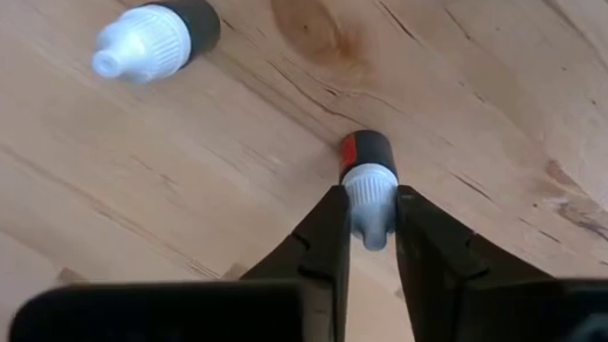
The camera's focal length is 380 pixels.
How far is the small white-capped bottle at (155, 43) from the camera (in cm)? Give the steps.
True span: about 1.8 cm
Edge pixels: (143, 5), (167, 76)
Apparent span = sqrt((167 - 143)^2 + (76 - 5)^2) = 75 px
Distance from the camera = focal length * true span / apparent span = 380 * 1.8 / 75 = 9.1 cm
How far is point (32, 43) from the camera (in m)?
0.125
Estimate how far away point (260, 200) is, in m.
0.149
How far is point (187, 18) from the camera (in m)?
0.100
